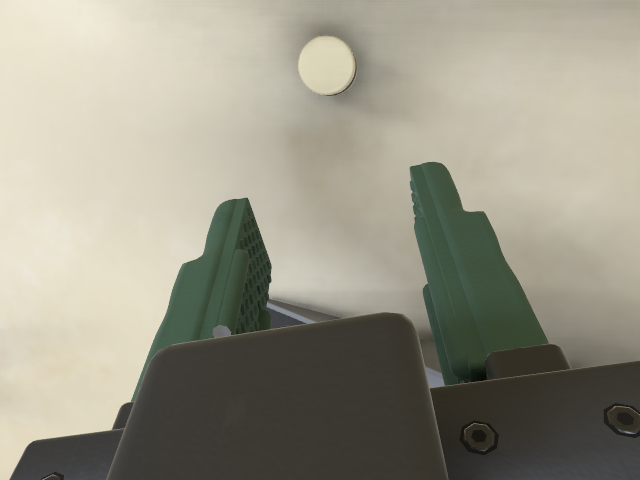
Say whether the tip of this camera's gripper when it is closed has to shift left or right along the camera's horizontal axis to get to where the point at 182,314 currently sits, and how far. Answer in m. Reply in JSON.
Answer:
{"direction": "left", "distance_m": 0.036}

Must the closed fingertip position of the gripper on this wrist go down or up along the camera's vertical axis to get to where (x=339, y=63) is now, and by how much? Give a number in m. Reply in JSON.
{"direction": "up", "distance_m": 0.054}

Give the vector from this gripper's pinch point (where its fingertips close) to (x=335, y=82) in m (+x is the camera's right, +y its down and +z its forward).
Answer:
(0.000, -0.048, 0.017)

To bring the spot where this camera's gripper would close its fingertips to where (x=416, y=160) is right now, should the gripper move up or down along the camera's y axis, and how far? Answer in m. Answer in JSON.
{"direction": "up", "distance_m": 0.028}

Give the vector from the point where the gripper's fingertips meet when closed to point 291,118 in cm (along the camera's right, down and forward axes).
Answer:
(-1.7, -4.7, 6.3)

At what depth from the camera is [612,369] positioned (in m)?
0.068

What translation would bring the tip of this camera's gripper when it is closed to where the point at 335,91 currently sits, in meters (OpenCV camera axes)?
(0.000, -0.046, 0.018)

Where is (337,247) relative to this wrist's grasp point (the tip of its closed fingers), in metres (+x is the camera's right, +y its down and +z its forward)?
(0.003, 0.010, 0.078)

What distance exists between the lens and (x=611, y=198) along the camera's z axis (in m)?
0.220

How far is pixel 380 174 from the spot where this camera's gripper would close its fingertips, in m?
0.074

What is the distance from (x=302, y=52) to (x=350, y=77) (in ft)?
0.061

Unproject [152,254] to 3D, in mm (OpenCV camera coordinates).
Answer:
(-81, 7, 244)

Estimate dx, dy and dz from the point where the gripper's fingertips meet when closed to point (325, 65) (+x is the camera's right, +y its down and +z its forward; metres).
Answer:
(-0.003, -0.054, 0.016)

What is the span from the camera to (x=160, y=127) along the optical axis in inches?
8.91

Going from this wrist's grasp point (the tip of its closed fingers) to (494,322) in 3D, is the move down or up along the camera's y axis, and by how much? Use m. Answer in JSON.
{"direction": "down", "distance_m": 0.021}

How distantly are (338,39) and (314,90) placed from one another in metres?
0.019

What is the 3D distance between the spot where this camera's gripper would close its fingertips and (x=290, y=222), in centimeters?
7.9

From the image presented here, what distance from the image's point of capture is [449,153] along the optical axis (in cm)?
22.0

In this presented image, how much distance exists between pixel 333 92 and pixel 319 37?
0.061 ft

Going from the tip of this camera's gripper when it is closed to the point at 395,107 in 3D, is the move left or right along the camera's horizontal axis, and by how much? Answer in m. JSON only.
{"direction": "right", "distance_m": 0.027}
